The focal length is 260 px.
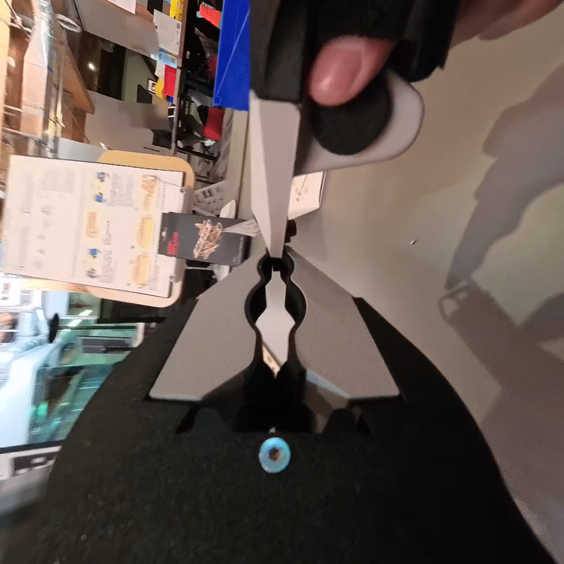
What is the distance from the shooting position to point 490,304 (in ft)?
0.477

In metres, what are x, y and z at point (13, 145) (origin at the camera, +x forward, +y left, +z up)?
(4.287, 4.598, 2.354)

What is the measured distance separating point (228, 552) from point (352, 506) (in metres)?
0.021

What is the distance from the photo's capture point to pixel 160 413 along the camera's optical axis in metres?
0.061

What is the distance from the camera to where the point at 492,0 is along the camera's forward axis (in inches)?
2.92

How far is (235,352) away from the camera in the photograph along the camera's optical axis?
7.6 centimetres

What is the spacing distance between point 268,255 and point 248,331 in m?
0.050

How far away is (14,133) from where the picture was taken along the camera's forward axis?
4.123 m

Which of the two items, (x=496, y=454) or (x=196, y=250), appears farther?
(x=196, y=250)

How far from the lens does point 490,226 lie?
148mm

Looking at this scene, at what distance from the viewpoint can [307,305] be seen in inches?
3.69

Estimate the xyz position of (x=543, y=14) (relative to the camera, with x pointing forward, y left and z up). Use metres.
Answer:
(0.082, -0.084, 0.086)

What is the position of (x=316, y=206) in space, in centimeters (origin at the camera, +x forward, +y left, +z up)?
(30.9, -4.1, 9.2)

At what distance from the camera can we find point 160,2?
3.419 m

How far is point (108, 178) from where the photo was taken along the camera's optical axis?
0.579 meters

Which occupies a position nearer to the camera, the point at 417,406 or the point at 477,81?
the point at 417,406

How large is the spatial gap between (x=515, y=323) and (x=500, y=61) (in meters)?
0.152

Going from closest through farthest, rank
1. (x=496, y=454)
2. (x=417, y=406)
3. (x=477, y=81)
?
(x=417, y=406)
(x=496, y=454)
(x=477, y=81)

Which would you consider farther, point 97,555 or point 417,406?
point 417,406

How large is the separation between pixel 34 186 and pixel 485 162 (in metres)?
0.853

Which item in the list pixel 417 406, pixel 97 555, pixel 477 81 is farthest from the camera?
pixel 477 81

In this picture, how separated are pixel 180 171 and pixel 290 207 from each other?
34.2 cm

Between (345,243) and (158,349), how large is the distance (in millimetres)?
217
